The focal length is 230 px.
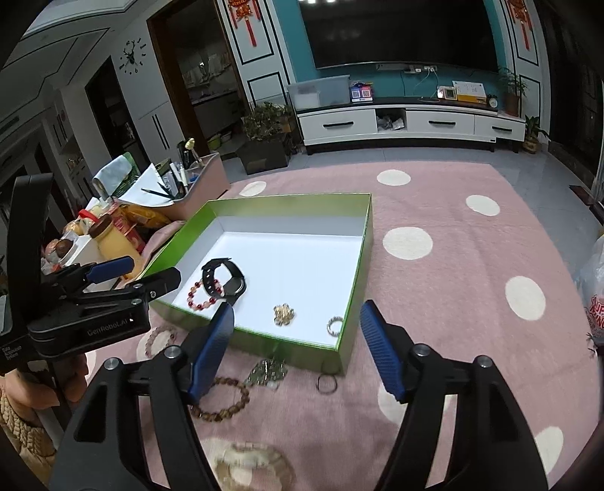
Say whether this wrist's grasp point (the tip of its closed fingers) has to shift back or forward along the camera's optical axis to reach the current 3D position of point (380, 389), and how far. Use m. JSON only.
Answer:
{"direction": "forward", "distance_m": 0.044}

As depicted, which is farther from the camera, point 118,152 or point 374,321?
point 118,152

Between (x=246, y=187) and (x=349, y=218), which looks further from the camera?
(x=246, y=187)

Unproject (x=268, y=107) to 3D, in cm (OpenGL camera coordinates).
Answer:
(-25.5, 117.6, -172.1)

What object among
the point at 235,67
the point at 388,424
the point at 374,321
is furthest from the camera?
the point at 235,67

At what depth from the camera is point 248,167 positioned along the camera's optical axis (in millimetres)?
1835

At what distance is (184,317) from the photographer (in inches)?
8.80

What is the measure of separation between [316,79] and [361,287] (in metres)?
1.73

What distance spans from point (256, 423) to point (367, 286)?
0.20 meters

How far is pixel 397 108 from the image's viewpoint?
1.42m

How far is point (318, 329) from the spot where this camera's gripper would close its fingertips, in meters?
0.12

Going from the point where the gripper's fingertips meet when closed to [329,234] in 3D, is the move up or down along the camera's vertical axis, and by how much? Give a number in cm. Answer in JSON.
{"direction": "up", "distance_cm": 5.2}

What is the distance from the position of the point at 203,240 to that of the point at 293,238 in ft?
0.51

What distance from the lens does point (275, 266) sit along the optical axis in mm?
327

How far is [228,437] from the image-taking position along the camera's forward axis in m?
0.16

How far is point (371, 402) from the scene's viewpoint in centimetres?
16.7

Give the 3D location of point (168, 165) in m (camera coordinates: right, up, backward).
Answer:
(-0.380, 0.231, -0.574)

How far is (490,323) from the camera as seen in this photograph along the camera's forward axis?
0.18 m

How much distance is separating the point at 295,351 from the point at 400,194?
1.117ft

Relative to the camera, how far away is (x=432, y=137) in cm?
146.0

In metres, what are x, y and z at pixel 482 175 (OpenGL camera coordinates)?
(0.410, 0.157, -0.382)

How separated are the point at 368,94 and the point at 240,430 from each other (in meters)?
1.96

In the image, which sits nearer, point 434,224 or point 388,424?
point 388,424

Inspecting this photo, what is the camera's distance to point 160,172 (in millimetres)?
544

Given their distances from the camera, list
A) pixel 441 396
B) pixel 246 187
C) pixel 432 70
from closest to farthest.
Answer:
pixel 441 396 → pixel 246 187 → pixel 432 70

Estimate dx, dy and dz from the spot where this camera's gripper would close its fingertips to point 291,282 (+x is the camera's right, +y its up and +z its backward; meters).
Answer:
(-0.010, -0.011, -0.170)

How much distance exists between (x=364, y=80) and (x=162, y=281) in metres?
2.10
